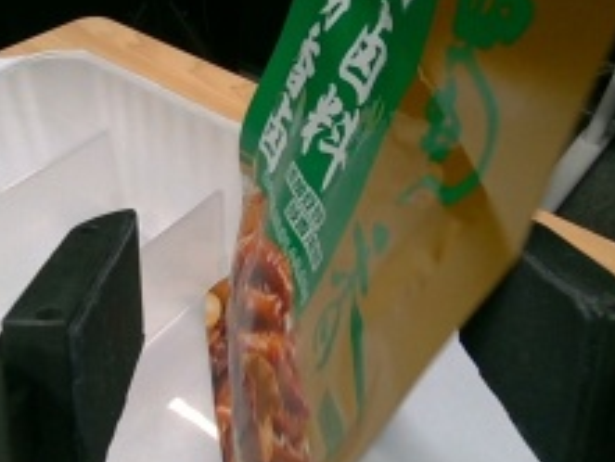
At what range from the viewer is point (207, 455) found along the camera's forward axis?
246 mm

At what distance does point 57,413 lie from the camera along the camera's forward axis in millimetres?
68

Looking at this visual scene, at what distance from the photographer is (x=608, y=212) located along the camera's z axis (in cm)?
141.8

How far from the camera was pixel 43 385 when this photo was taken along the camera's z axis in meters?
0.067

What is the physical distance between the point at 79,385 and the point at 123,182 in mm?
261

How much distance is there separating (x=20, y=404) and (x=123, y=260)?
2.8cm

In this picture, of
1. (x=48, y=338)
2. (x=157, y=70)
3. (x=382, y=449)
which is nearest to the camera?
(x=48, y=338)

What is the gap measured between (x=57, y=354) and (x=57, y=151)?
0.886ft

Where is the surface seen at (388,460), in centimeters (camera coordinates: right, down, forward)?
(3.2, 9.3, 25.1)

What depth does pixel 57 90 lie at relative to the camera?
291 mm

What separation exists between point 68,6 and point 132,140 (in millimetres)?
1220

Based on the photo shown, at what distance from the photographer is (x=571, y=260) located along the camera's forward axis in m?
0.084

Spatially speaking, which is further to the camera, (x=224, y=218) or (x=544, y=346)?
(x=224, y=218)

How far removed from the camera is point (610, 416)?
7.5cm

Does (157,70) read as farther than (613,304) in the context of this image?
Yes

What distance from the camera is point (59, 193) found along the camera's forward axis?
284mm

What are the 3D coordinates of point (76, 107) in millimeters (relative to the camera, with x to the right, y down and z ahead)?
(-119, -63, 298)

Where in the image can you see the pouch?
(357, 196)
